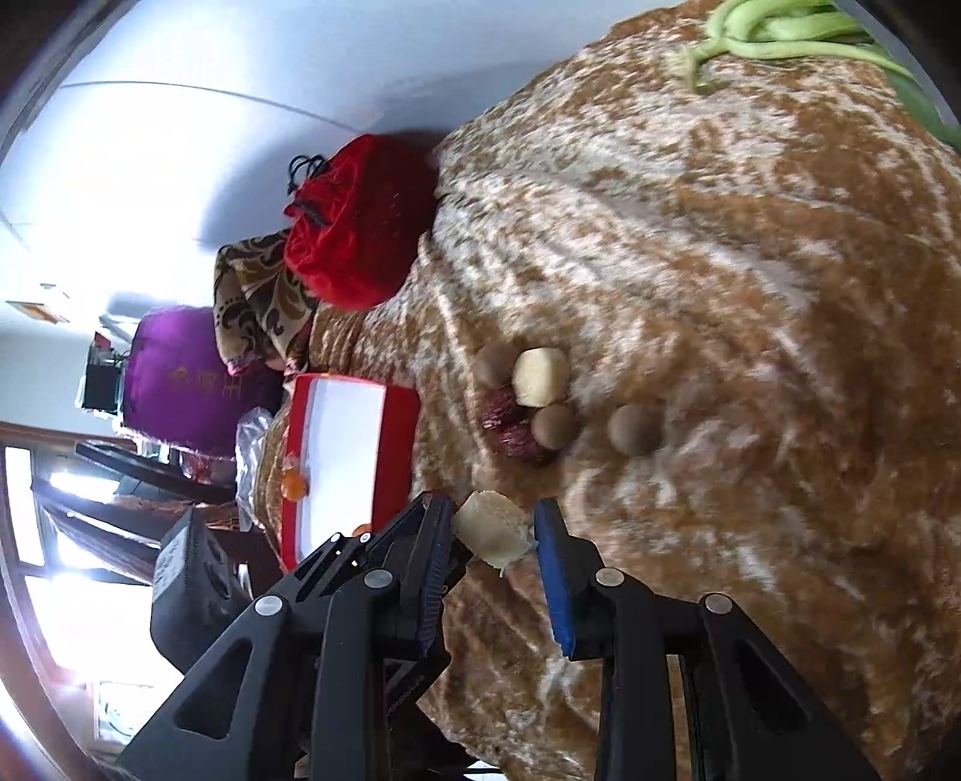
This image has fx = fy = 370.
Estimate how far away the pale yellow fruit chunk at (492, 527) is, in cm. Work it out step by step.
Real size ≈ 2.7 cm
Edge pixels: (460, 507), (529, 552)
Apparent size = sqrt((529 - 460)^2 + (552 - 507)^2) = 82 px
Depth = focal length * real size / apparent size = 370 * 2.7 / 82 = 12.2 cm
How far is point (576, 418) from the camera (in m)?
0.173
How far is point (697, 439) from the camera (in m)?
0.127
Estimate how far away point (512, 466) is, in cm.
19.9
